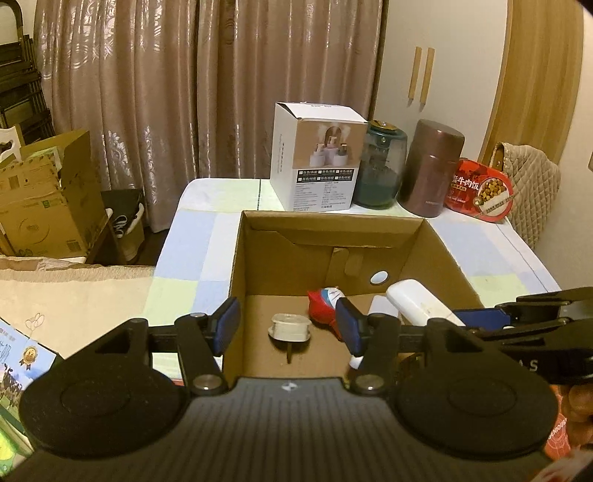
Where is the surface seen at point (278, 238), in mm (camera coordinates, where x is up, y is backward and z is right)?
(-4, -300, -12)

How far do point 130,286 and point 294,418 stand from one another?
0.766m

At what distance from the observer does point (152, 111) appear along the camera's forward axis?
1178 mm

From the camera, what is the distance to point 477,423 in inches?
1.48

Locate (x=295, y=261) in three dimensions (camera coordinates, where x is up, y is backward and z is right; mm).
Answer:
(-30, -320, 6)

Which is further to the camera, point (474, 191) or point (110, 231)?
point (110, 231)

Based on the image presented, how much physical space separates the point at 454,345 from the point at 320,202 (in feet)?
1.480

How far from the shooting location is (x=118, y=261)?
1.152 metres

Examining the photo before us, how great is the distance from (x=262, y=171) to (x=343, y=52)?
2.516 feet

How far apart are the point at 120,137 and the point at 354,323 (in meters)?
1.565

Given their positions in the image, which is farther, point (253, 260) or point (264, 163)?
point (264, 163)

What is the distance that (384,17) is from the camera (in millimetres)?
989

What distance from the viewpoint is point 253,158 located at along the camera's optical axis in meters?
1.401

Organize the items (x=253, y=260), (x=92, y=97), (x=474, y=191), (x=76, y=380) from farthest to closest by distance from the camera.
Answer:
(x=92, y=97) → (x=474, y=191) → (x=253, y=260) → (x=76, y=380)

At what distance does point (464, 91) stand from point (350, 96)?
0.764m

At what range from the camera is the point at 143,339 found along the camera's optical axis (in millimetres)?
77

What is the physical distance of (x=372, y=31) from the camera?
105.2cm

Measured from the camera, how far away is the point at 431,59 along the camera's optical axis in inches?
29.64

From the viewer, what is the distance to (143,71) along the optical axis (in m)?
1.033

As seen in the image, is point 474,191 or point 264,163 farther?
point 264,163

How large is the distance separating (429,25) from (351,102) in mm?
658

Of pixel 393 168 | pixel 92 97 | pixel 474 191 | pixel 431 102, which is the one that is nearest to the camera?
pixel 393 168

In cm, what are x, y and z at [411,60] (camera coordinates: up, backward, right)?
(71.2, -88.2, 49.4)
